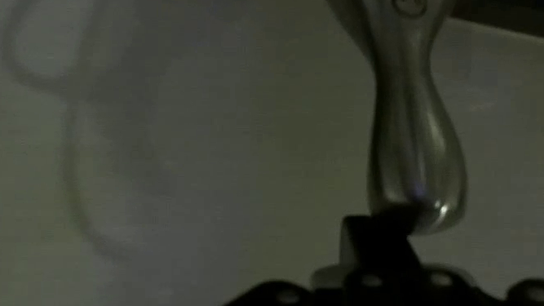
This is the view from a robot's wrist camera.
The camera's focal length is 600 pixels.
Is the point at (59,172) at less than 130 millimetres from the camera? No
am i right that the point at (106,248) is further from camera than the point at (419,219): Yes
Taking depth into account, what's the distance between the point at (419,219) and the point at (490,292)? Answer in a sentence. The 3D distance between the point at (419,219) and the point at (490,292) comes to 196 millimetres.
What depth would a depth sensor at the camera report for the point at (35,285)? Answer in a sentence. The distance from the camera to the point at (35,285) is 280 millimetres.
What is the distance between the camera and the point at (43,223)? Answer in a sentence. From where the picture was taken, the point at (43,223) is about 284 millimetres away.
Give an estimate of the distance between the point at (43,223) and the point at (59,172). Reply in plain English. Straight-line distance, the point at (43,223) to the point at (59,172): 25 millimetres.
